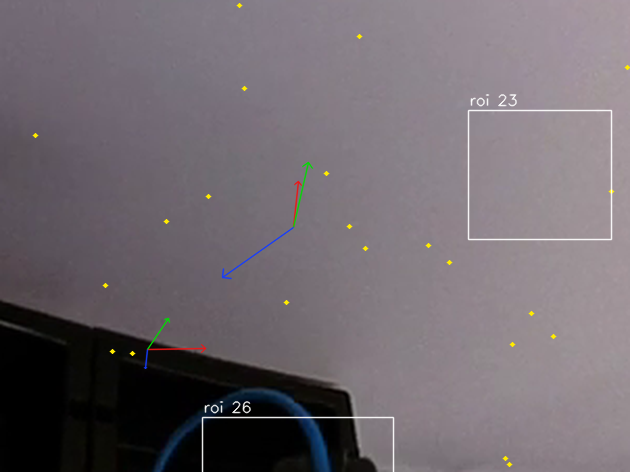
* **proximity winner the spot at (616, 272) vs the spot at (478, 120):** the spot at (478, 120)
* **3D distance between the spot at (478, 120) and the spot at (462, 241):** 6 cm
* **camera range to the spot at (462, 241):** 25 cm
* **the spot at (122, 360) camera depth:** 26 cm
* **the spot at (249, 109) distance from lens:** 20 cm
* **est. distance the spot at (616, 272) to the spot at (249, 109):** 18 cm
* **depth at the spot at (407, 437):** 39 cm
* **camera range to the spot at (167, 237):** 23 cm
